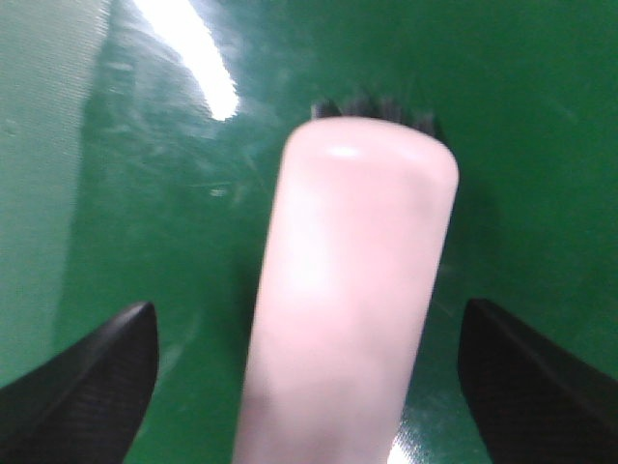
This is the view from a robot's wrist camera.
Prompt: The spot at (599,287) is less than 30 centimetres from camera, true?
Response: yes

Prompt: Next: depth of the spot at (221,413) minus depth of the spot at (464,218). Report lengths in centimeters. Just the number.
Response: 2.6

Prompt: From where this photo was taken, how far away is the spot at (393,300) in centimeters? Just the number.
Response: 10.7

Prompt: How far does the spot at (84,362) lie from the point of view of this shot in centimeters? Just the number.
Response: 8.9

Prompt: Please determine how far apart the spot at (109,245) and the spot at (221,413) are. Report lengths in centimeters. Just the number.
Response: 7.6

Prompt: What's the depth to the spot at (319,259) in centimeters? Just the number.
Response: 10.5

